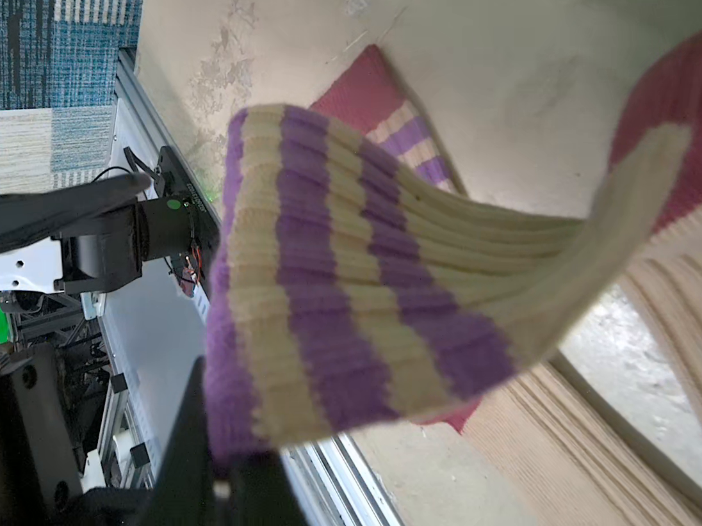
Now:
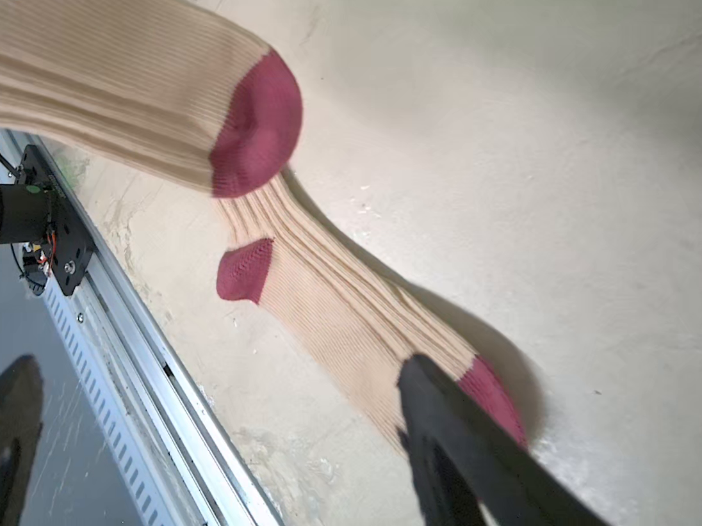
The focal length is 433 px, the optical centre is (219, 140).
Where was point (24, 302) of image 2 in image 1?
[175, 299]
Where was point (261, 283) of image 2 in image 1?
[463, 409]
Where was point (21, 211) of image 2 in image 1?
[165, 228]
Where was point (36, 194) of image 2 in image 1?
[177, 209]
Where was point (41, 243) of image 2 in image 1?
[187, 254]
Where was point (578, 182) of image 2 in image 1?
out of view
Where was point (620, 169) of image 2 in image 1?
out of view
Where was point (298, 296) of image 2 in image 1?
[521, 445]
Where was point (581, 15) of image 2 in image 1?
out of view
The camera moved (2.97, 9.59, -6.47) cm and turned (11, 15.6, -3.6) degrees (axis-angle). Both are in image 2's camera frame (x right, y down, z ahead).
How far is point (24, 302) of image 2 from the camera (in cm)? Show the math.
In image 1: (175, 299)
Lens distortion: small, but non-square pixels can throw off triangulation
Depth by eye ≈ 55.5 cm
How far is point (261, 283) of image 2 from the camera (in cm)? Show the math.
In image 1: (463, 409)
Lens distortion: small, but non-square pixels can throw off triangulation
Depth by eye ≈ 29.2 cm
